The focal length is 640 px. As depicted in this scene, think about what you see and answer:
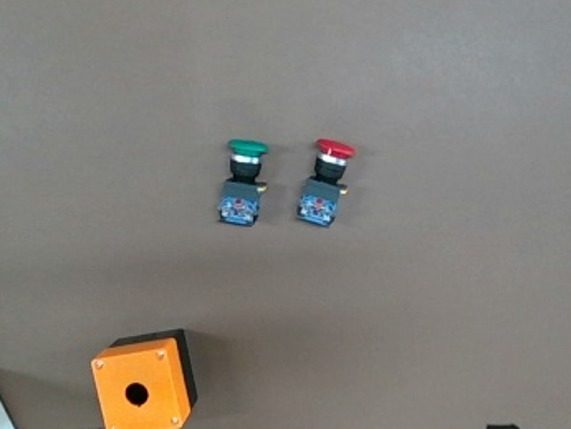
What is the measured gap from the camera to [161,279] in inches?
25.86

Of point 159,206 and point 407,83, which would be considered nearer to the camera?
point 407,83

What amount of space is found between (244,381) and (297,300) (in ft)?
0.333

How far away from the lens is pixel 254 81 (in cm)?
62.1

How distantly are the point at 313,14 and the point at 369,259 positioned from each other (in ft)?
0.797

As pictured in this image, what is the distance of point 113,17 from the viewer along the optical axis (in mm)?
628

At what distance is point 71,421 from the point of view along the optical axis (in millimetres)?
687

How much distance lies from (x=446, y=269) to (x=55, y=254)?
392 mm

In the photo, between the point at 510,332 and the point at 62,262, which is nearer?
the point at 510,332

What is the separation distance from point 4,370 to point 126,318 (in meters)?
0.142

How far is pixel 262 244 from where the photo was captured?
0.641 metres

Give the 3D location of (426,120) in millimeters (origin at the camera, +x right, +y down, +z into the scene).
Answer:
(136, -91, 608)

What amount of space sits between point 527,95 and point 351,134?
0.172 m

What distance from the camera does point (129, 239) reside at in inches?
25.80

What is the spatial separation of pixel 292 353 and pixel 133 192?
0.740ft

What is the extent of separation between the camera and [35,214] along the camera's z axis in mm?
663

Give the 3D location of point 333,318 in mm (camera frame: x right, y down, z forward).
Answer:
(49, 104, 643)

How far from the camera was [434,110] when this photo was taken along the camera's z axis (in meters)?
0.606

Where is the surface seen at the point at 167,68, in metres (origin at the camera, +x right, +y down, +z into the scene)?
(-0.112, -0.141, 0.629)

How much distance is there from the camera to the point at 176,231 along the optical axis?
2.129 ft
